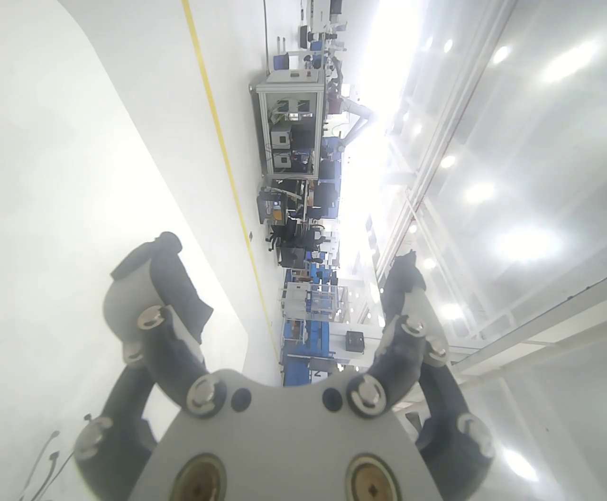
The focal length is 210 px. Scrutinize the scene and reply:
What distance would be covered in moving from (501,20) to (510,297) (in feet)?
15.876

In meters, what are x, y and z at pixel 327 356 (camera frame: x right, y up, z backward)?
(0.906, -2.696, -5.321)

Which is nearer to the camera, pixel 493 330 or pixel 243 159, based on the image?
pixel 243 159

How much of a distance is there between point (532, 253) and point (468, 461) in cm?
424.8

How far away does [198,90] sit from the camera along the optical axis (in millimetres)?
1520

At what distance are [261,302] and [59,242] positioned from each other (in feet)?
11.980

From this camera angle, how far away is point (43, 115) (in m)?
0.238

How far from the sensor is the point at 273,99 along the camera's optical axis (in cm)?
263.1

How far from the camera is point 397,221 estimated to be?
6.308 m

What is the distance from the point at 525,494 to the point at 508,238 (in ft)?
12.484

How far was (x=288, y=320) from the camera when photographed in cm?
574.3

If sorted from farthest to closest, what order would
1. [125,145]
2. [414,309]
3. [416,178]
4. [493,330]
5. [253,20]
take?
[416,178]
[493,330]
[253,20]
[125,145]
[414,309]

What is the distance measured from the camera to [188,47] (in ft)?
4.549

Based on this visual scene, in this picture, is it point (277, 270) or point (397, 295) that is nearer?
point (397, 295)

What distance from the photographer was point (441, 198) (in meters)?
5.154

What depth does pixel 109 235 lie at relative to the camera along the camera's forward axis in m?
0.309

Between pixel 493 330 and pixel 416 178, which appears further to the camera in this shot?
pixel 416 178

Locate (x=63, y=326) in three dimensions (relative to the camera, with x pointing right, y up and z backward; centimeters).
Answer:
(-27.1, -9.1, -25.1)

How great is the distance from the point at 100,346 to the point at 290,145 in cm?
316.2

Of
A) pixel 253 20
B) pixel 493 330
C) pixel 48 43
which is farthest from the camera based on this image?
pixel 493 330

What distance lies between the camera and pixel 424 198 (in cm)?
568.6

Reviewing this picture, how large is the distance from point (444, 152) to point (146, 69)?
6.023 meters

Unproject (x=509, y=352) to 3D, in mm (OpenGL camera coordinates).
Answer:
(3411, -1620, -3318)
